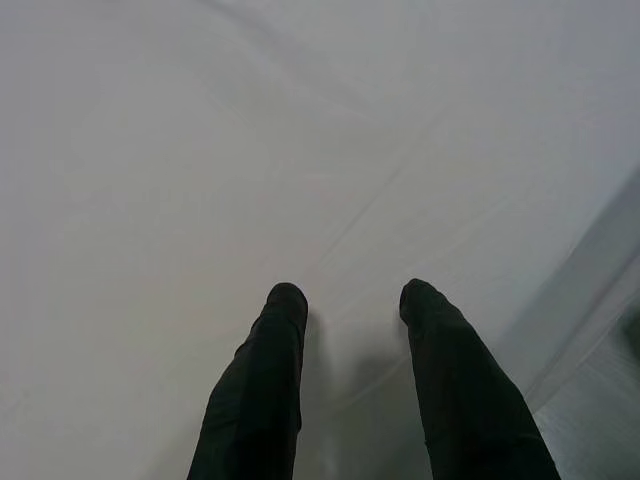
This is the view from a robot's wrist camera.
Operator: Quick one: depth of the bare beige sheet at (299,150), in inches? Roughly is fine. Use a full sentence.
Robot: From where the picture was taken, the bare beige sheet at (299,150) is about 7 in away.
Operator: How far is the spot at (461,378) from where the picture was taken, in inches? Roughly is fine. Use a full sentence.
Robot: The camera is separated from the spot at (461,378) by 3 in.
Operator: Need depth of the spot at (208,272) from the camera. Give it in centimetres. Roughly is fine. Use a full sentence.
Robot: Along the camera's viewing axis, the spot at (208,272) is 17 cm out.
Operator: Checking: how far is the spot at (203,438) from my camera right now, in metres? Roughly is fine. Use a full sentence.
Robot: The spot at (203,438) has a depth from the camera of 0.06 m.
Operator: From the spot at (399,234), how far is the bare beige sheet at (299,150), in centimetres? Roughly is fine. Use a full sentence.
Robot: Measured point to point, the spot at (399,234) and the bare beige sheet at (299,150) are 6 cm apart.
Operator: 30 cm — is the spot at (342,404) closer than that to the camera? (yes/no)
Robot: yes
